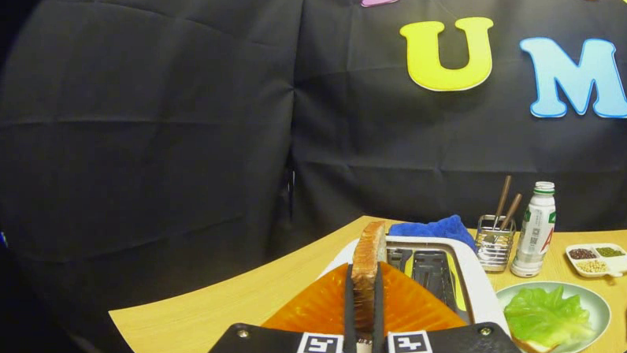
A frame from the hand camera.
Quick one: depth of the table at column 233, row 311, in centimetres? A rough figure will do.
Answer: Looks like 35 cm.
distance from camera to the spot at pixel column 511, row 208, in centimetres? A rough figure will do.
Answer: Roughly 41 cm from the viewpoint.
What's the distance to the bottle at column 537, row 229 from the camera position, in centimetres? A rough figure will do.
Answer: About 31 cm from the camera.
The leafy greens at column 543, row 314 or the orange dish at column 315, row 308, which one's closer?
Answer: It's the orange dish.
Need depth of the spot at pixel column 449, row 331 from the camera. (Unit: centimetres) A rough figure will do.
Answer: 6 cm.
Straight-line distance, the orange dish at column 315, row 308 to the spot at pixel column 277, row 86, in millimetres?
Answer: Around 1038 mm, point to point.
